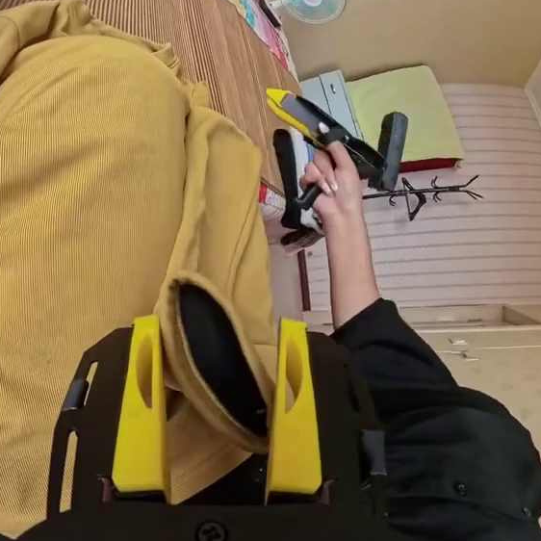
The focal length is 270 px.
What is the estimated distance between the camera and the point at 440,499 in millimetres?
154

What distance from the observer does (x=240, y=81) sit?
2.301 feet

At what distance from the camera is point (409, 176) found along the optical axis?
2.468 meters

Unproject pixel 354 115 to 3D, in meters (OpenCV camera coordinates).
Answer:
(0.811, -1.445, 2.321)

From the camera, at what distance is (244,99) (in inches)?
27.50

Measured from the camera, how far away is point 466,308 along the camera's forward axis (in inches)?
93.21

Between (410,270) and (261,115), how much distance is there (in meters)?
2.341

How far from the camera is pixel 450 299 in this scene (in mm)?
2463

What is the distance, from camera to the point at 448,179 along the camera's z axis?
2323 mm

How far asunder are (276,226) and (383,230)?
6.728 ft

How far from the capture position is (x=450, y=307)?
8.023 ft

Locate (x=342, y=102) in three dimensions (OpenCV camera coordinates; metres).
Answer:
(0.712, -1.588, 2.323)

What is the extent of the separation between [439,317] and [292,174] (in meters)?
2.318

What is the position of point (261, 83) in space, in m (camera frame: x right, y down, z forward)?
(-0.007, -0.679, 0.876)

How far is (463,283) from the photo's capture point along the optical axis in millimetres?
2404
